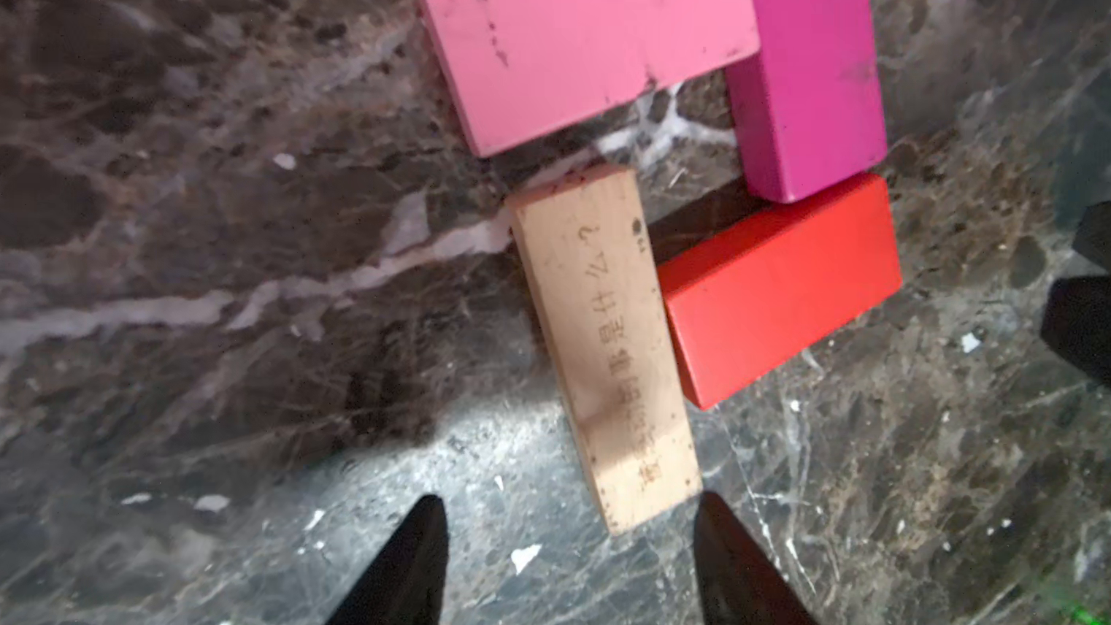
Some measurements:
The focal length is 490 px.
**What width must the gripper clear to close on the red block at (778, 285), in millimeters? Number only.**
32

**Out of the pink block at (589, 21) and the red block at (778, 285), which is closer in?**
pink block

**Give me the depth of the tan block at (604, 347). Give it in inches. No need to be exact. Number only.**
4

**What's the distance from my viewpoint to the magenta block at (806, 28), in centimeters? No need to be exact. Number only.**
10

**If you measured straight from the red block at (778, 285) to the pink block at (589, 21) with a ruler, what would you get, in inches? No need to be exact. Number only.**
3

